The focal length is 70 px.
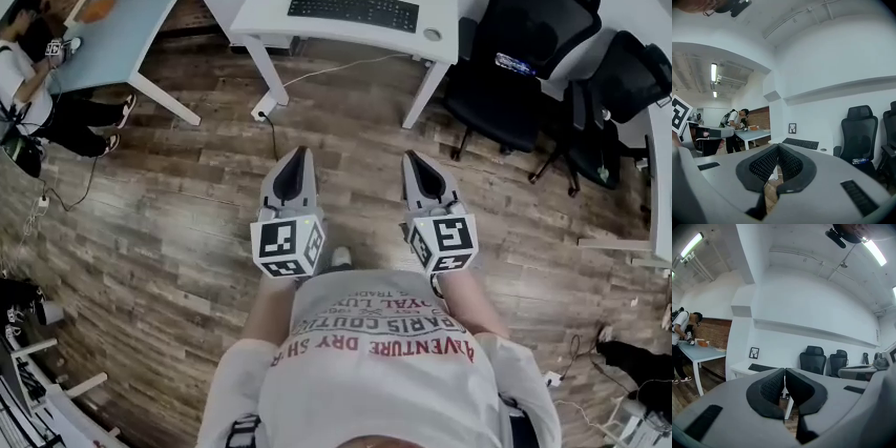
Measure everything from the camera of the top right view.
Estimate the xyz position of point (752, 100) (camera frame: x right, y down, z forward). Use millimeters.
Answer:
(-1135, -438, 2226)

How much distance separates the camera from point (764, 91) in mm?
1405

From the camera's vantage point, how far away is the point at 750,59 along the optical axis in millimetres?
908

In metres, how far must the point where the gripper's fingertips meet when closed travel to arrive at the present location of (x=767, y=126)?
1.858

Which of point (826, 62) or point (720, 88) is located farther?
point (720, 88)

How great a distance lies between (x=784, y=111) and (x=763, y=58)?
1.223 metres

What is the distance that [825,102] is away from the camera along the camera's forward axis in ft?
3.219

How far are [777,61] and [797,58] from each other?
584 mm

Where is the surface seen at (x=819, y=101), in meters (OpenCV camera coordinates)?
(0.595, -0.171, 1.046)

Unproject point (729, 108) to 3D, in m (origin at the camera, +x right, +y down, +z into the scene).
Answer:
(-4.529, -0.254, 4.449)

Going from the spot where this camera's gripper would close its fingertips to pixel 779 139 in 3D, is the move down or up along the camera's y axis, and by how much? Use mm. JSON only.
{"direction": "down", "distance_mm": 373}

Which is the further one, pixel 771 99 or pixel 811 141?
pixel 771 99

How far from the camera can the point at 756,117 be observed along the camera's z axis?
2.237 meters

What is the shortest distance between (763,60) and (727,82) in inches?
93.45

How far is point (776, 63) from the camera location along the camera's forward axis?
1.436 m

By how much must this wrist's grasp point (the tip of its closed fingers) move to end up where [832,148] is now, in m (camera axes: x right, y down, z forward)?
(0.504, 0.315, 0.436)

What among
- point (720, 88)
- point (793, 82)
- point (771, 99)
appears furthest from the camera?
point (720, 88)

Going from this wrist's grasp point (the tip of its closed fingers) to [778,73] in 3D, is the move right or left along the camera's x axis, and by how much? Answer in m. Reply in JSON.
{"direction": "left", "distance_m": 0.107}

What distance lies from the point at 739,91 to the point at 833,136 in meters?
4.612

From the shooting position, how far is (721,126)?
1268 mm

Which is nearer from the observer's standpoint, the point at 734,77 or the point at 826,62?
the point at 826,62

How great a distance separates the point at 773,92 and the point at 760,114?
1.138 metres

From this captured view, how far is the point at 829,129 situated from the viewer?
927 mm

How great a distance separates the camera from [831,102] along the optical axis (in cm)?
92.1

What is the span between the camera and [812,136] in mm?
1095

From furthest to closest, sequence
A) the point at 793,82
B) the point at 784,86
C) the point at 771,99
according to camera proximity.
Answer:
the point at 771,99 → the point at 784,86 → the point at 793,82

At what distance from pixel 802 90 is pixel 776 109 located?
63.5cm
